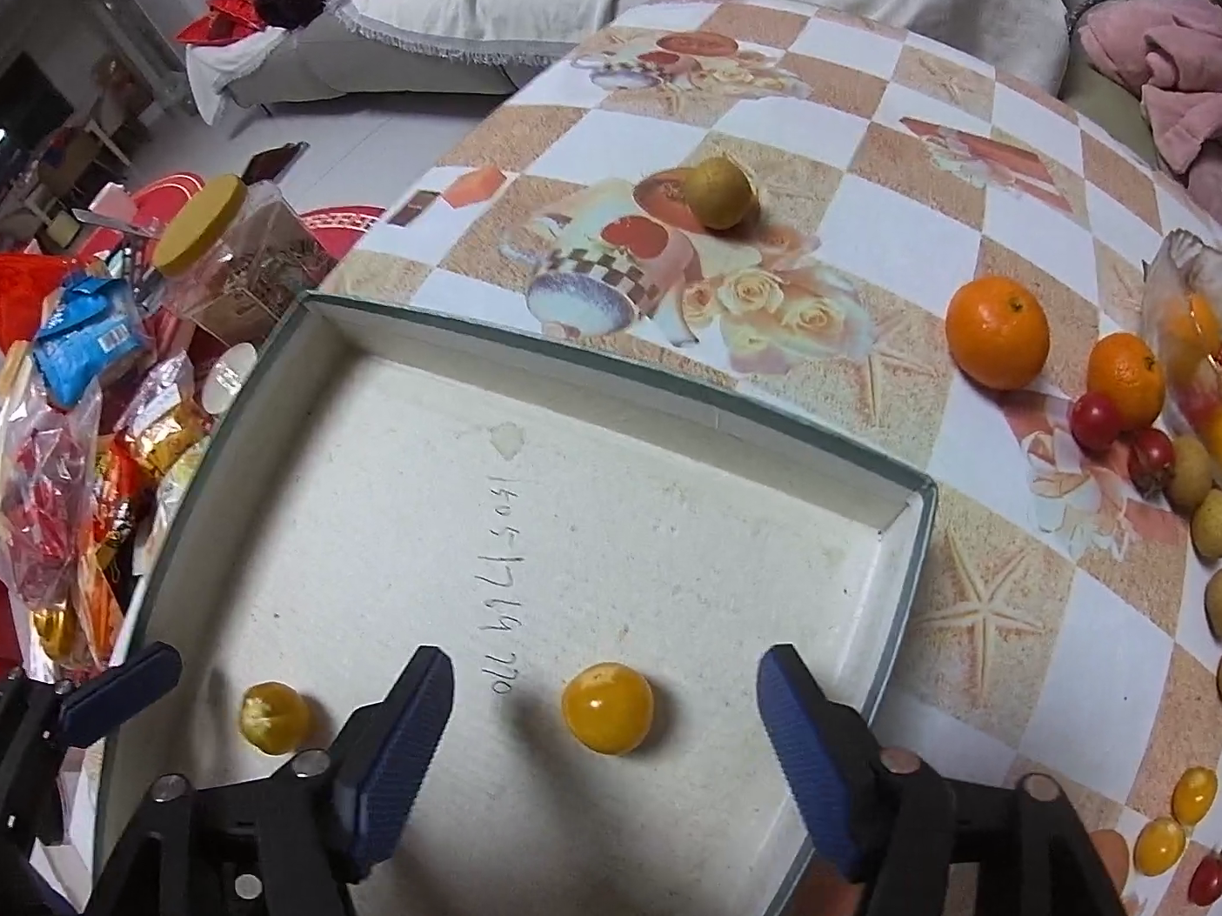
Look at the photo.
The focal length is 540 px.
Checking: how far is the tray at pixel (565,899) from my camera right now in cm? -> 12.0
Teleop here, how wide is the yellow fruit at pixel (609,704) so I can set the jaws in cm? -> 2.2
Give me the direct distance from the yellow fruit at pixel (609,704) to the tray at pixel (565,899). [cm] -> 6.4
